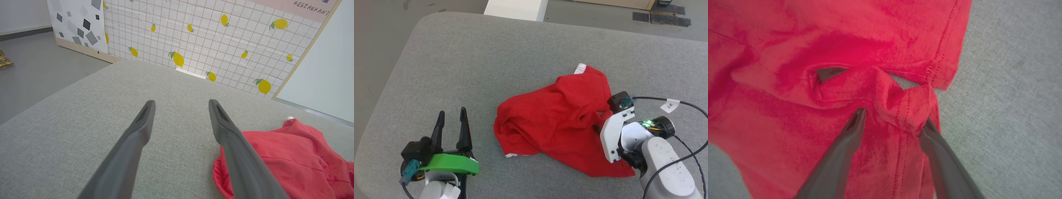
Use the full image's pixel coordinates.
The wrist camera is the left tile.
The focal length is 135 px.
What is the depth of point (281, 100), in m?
1.033
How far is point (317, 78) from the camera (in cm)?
89.0
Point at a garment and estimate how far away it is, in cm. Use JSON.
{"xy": [290, 155], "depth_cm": 16.1}
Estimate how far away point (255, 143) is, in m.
0.168
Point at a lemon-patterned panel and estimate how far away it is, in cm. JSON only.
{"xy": [220, 41], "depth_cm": 79.2}
